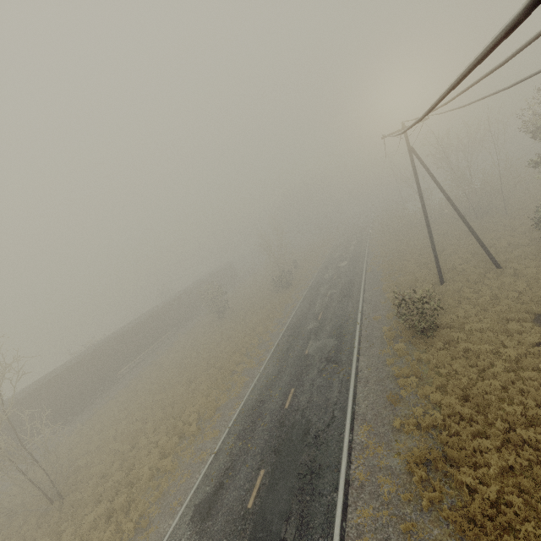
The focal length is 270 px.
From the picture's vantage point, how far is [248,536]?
970cm

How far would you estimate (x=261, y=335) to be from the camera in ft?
88.7

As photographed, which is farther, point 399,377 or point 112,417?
point 112,417

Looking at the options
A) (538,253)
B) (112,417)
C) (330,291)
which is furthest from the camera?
(330,291)

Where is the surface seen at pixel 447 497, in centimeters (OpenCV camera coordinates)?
(560, 718, 855)

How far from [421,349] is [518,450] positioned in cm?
667

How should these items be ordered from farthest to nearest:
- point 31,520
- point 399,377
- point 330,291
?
point 330,291 > point 31,520 > point 399,377

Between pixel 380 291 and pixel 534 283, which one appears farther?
pixel 380 291

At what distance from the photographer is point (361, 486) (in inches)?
390

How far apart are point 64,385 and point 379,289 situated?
31.4m

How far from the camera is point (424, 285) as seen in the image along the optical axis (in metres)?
21.7

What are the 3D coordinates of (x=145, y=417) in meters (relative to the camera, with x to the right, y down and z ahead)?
(-9.92, 11.67, 21.53)

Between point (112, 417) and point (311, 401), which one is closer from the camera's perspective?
point (311, 401)

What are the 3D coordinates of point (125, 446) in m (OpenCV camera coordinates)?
(-9.88, 12.01, 18.44)

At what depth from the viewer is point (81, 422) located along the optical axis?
25.6 m

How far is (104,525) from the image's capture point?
13180 mm

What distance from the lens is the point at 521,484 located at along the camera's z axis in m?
7.87

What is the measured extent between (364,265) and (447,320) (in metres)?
17.3

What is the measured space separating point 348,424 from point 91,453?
1949 cm
